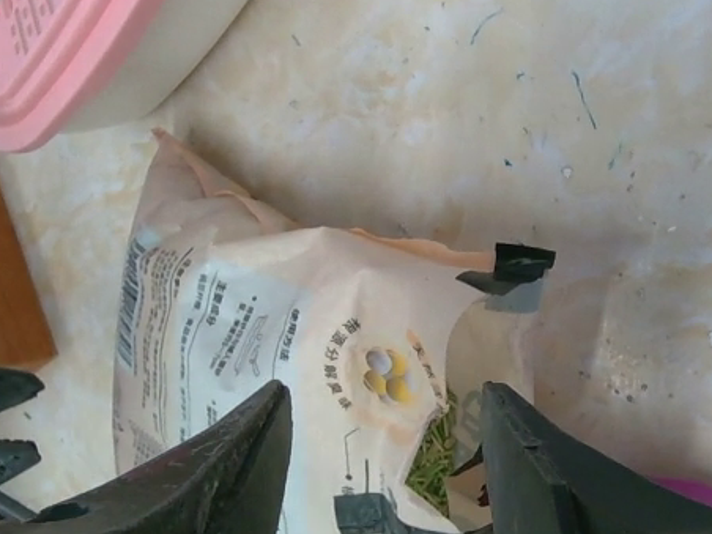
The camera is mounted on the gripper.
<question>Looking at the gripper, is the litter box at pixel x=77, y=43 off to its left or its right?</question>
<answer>With the gripper as reference, the litter box at pixel x=77, y=43 sits to the left.</answer>
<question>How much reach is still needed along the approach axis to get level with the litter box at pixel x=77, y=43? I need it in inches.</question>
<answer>The forward offset of the litter box at pixel x=77, y=43 from the gripper's fingertips along the gripper's pointing direction is 7 in.</answer>
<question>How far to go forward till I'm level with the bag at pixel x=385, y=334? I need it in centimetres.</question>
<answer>The fingertips would come level with the bag at pixel x=385, y=334 after a forward move of 4 cm.</answer>
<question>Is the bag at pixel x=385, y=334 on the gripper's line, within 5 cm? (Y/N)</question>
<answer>Y</answer>
